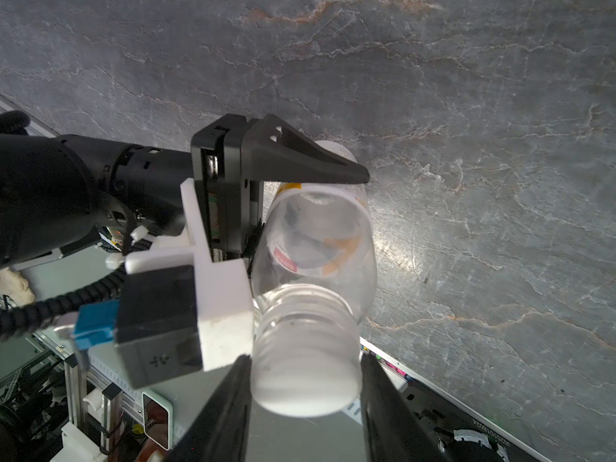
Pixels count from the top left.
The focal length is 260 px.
The surface at (399, 315) is at a depth of 29.6 cm.
Seen from the camera, the surface at (450, 125) lies at a depth of 22.0 cm.
From the camera's viewpoint, the closer of the surface at (191, 176) and the surface at (596, 106) is the surface at (191, 176).
From the viewpoint, the surface at (573, 437) is farther than the surface at (22, 178) by approximately 16.1 cm.
Measured from the camera, the surface at (574, 69) is 18.5 cm away.
The direct distance between the surface at (22, 178) and the surface at (191, 176) works out to 7.4 cm.
